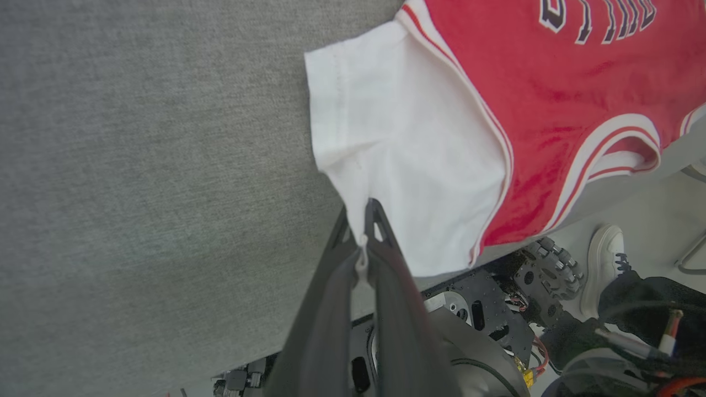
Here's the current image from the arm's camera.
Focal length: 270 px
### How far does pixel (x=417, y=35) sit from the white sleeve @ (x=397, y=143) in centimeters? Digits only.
5.3

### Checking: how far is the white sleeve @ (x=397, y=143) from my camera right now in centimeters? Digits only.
13.8

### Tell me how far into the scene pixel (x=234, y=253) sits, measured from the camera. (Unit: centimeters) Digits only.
12.8

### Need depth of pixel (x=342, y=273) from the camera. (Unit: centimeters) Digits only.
7.2

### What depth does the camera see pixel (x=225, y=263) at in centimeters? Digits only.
12.8

